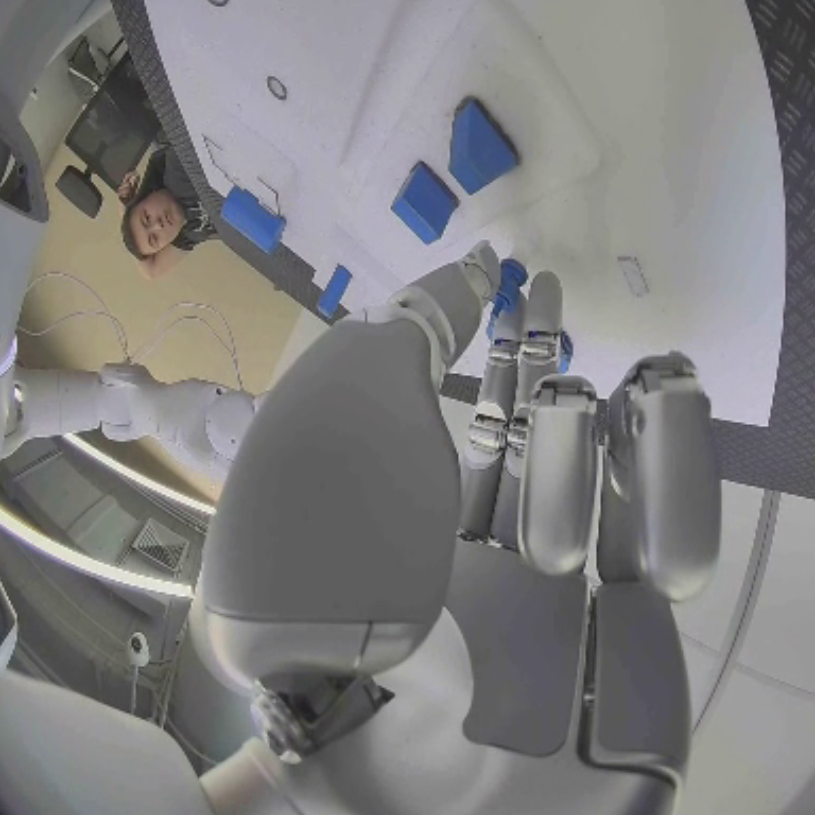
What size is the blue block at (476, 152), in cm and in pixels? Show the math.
Actual size ≈ 2.0 cm
Edge pixels: (452, 121), (497, 178)
Apparent size = sqrt((497 - 452)^2 + (178 - 121)^2) = 73 px
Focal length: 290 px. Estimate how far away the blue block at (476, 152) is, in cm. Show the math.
Depth = focal length * actual size / apparent size = 290 * 2.0 / 73 = 7.9 cm
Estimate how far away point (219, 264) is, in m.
1.702
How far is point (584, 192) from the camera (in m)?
0.088
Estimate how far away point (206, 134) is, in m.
0.134
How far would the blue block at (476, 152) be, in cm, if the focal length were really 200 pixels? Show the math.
Depth = focal length * actual size / apparent size = 200 * 2.0 / 73 = 5.5 cm
